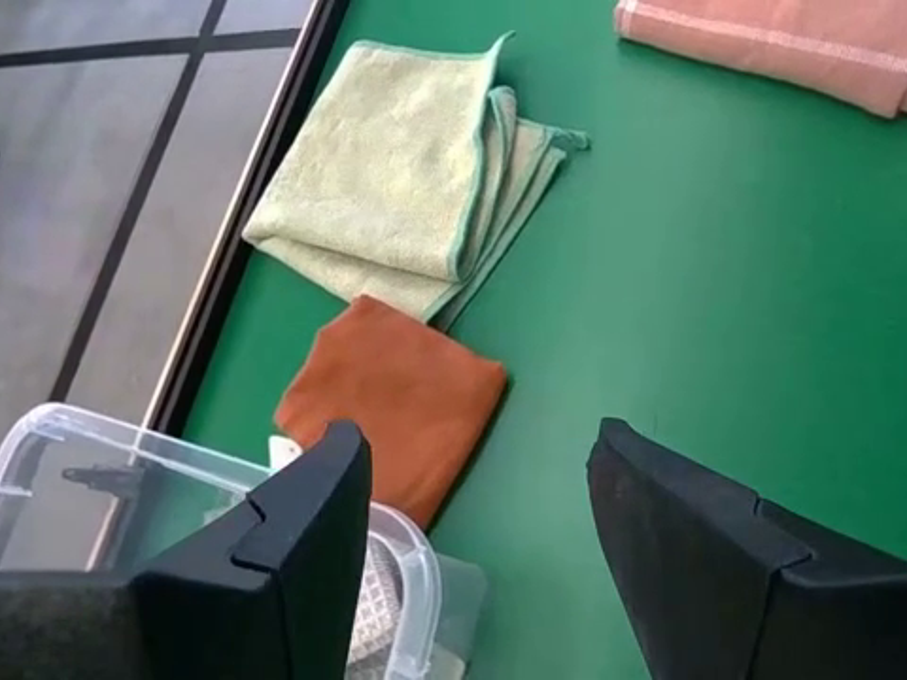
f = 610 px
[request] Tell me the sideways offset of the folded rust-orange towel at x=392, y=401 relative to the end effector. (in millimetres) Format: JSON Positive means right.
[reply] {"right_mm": -30}
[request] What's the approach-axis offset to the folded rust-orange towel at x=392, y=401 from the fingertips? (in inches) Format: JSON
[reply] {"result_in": 10.0}
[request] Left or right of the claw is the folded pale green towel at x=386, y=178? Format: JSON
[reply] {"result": "left"}
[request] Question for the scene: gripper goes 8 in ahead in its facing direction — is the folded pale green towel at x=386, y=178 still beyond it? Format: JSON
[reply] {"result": true}
